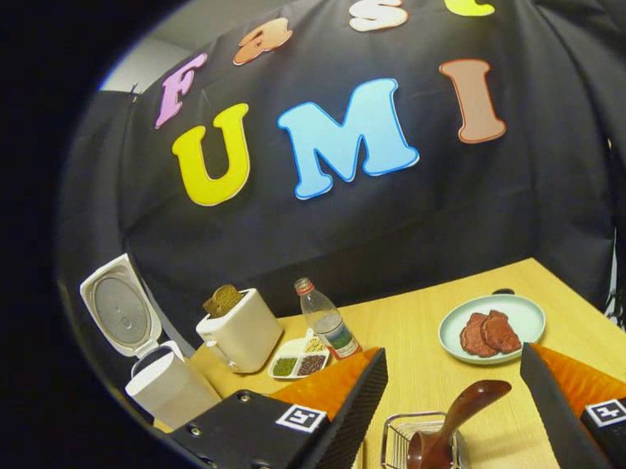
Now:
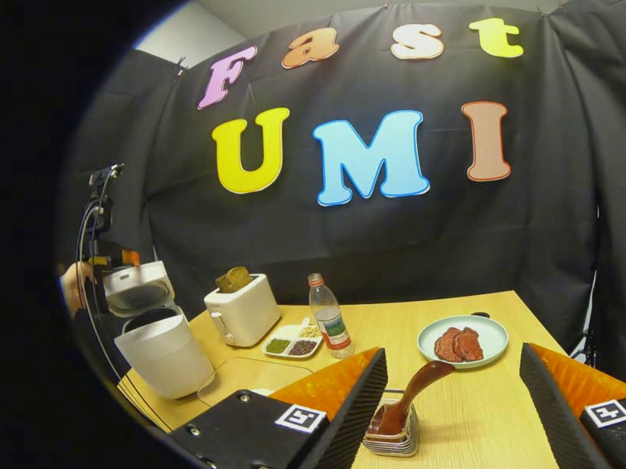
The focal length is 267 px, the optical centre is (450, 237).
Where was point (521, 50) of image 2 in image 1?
[492, 8]
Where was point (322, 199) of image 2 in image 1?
[301, 192]
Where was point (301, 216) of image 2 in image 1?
[281, 216]
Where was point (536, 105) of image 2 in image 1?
[519, 59]
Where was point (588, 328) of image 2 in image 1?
[615, 289]
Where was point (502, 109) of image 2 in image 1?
[483, 65]
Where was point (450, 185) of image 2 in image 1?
[442, 151]
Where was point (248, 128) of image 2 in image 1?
[207, 133]
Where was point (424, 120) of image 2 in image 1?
[399, 86]
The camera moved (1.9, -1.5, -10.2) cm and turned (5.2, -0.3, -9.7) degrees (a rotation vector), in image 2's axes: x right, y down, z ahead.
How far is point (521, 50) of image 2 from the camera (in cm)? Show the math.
Match in image 1: (492, 8)
Lens distortion: too large to triangulate
Depth by eye ≈ 75.5 cm
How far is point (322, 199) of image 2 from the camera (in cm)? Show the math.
Match in image 1: (301, 192)
Lens distortion: too large to triangulate
Depth by eye ≈ 76.4 cm
